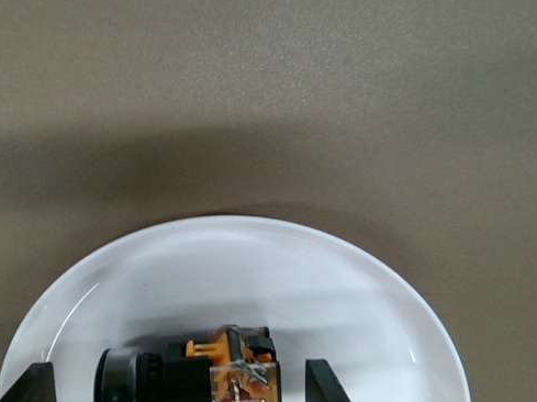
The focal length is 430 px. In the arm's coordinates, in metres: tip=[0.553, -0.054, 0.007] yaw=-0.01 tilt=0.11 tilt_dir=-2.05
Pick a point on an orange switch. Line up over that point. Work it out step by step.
Orange switch: at (196, 393)
Spot straight below the gripper: (179, 368)
Error right in the image ≈ 0.008 m
Error up in the image ≈ -0.001 m
Image right, in the arm's axes = (cos(yaw), sin(yaw)) = (cos(-0.01), sin(-0.01)) = (1.000, -0.010)
Image up, in the arm's axes = (-sin(yaw), cos(yaw)) = (0.010, 1.000)
Move = error right * image right + error up * image up = 0.008 * (1.000, -0.010) + (-0.001) * (0.010, 1.000) = (0.008, -0.001) m
New position = tip + move = (0.553, -0.054) + (0.008, -0.001) = (0.561, -0.055) m
Distance to move = sqrt(0.008^2 + (-0.001)^2) = 0.008 m
Lined up before the move (within 0.02 m)? 0.008 < 0.02, so yes
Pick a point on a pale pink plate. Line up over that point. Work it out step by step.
Pale pink plate: at (315, 279)
Spot straight below the gripper: (179, 368)
Error right in the image ≈ 0.053 m
Error up in the image ≈ 0.034 m
Image right, in the arm's axes = (cos(yaw), sin(yaw)) = (cos(-0.01), sin(-0.01)) = (1.000, -0.010)
Image up, in the arm's axes = (-sin(yaw), cos(yaw)) = (0.010, 1.000)
Move = error right * image right + error up * image up = 0.053 * (1.000, -0.010) + 0.034 * (0.010, 1.000) = (0.053, 0.033) m
New position = tip + move = (0.553, -0.054) + (0.053, 0.033) = (0.606, -0.021) m
Distance to move = sqrt(0.053^2 + 0.033^2) = 0.062 m
Lined up before the move (within 0.02 m)? 0.062 >= 0.02, so no
